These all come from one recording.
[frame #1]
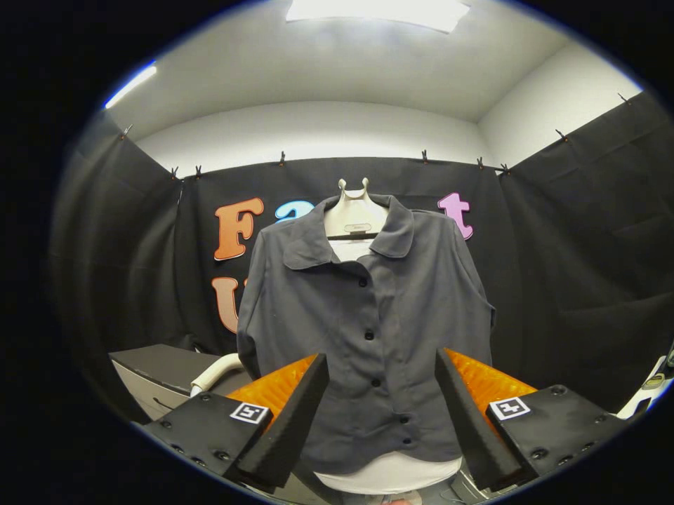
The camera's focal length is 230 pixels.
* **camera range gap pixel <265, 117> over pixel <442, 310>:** 119.2 cm.
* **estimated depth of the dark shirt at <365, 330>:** 33.5 cm.
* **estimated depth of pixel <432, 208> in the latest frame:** 105.9 cm.
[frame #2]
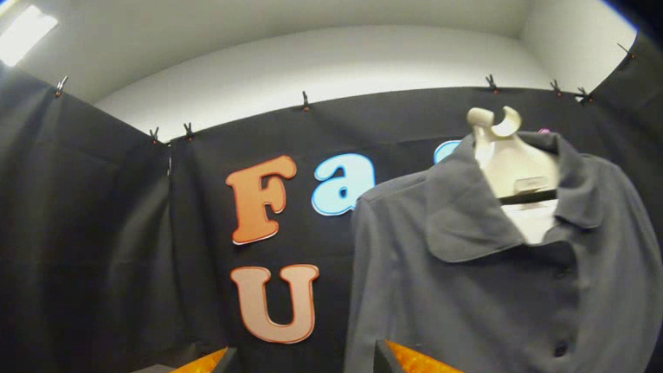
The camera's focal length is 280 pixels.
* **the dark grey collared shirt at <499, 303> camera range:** 20.8 cm.
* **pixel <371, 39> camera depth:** 162.4 cm.
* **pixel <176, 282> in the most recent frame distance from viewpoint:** 95.7 cm.
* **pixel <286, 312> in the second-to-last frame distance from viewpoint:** 35.3 cm.
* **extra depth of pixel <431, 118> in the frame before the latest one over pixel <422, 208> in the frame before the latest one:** 55.9 cm.
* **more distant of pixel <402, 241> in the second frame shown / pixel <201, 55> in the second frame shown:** Pixel <201, 55> in the second frame shown.
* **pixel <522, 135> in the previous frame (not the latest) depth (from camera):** 113.1 cm.
